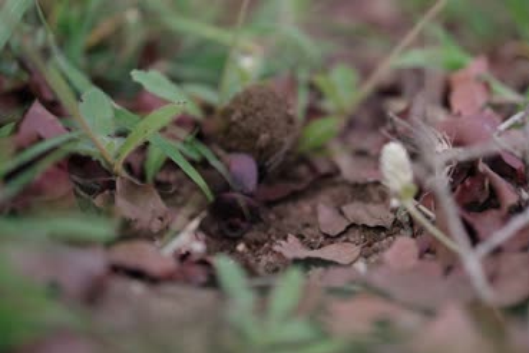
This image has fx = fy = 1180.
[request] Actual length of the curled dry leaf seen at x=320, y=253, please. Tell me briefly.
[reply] 27 millimetres.
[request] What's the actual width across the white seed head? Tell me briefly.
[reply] The white seed head: about 8 millimetres.
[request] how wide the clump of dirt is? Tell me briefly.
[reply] That'd be about 29 millimetres.
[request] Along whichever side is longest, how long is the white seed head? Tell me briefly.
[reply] Approximately 16 millimetres.
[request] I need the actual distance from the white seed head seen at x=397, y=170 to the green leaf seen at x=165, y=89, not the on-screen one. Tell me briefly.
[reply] approx 97 millimetres
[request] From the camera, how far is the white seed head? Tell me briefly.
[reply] About 335 millimetres from the camera.
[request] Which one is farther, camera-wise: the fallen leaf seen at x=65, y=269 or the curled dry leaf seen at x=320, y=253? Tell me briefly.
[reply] The curled dry leaf is the farther one.
